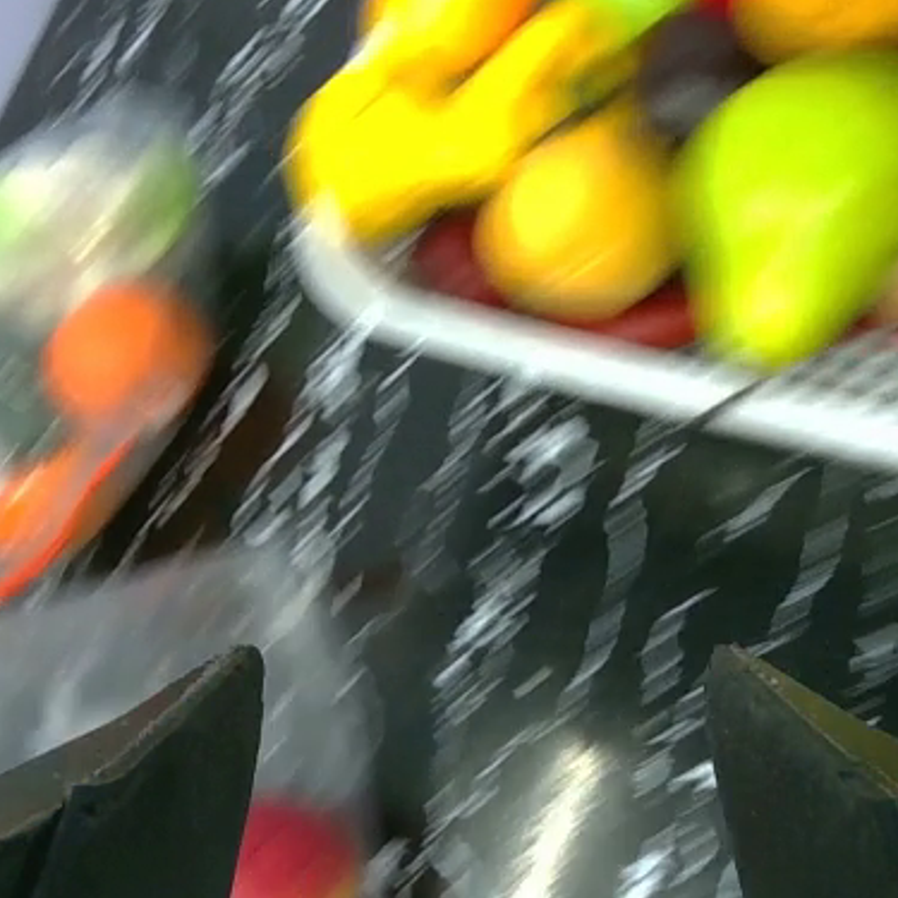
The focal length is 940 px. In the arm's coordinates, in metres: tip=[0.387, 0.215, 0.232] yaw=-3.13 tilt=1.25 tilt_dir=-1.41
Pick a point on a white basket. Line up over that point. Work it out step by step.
White basket: pixel (508, 341)
Going straight down, the gripper lands at: (747, 790)
Error right in the picture ≈ -0.050 m
Error up in the picture ≈ 0.148 m
Picture right, in the arm's axes = (cos(yaw), sin(yaw)) = (cos(-3.13), sin(-3.13)) = (-1.000, -0.012)
Picture up, in the arm's axes = (-sin(yaw), cos(yaw)) = (0.012, -1.000)
Move = error right · picture right + error up · picture up = -0.050 · (-1.000, -0.012) + 0.148 · (0.012, -1.000) = (0.052, -0.147) m
New position = tip + move = (0.387, 0.215) + (0.052, -0.147) = (0.439, 0.068) m
Distance to move = √(0.052² + (-0.147)²) = 0.156 m
Already lined up (within 0.02 m)? 0.156 ≥ 0.02, so no
